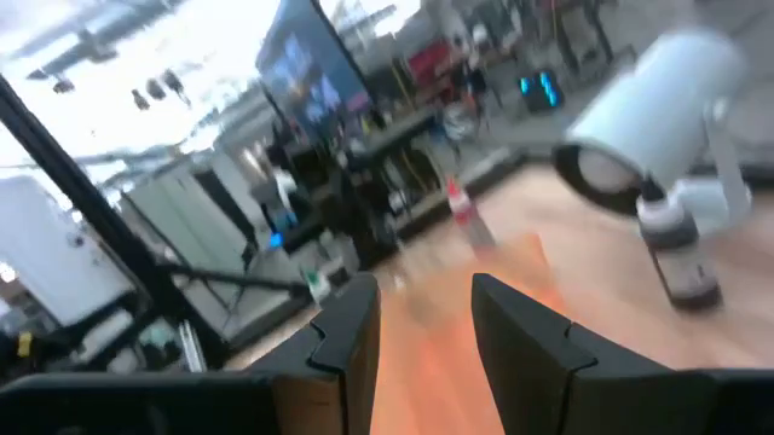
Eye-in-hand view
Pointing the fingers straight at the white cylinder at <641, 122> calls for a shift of 20 cm to the right and 2 cm up.
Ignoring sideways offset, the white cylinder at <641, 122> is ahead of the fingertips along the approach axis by 25 cm.
